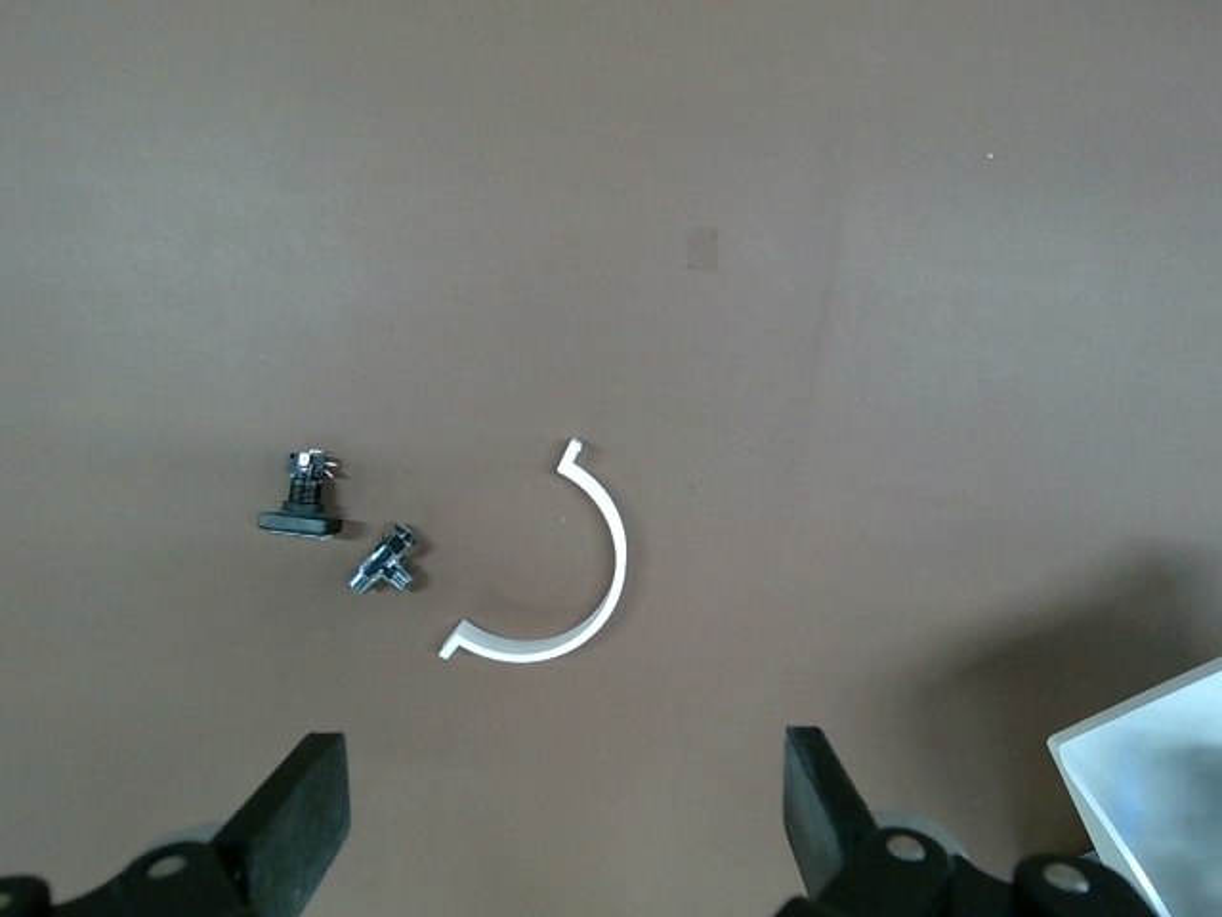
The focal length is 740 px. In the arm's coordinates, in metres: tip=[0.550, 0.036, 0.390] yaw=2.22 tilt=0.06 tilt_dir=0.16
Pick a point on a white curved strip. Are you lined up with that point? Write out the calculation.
White curved strip: pixel (598, 616)
Spot straight below the gripper: (618, 474)
Offset right in the image: about -0.016 m
Offset up in the image: about -0.105 m
Image right, in the arm's axes = (cos(yaw), sin(yaw)) = (cos(2.22), sin(2.22)) = (-0.605, 0.797)
Image up, in the arm's axes = (-sin(yaw), cos(yaw)) = (-0.797, -0.605)
Move = offset right * image right + offset up * image up = -0.016 * (-0.605, 0.797) + (-0.105) * (-0.797, -0.605) = (0.093, 0.051) m
Target = tip + move = (0.550, 0.036) + (0.093, 0.051) = (0.643, 0.087) m
Length of the move = sqrt(0.093^2 + 0.051^2) = 0.106 m
Lined up (within 0.02 m)? 0.106 >= 0.02, so no
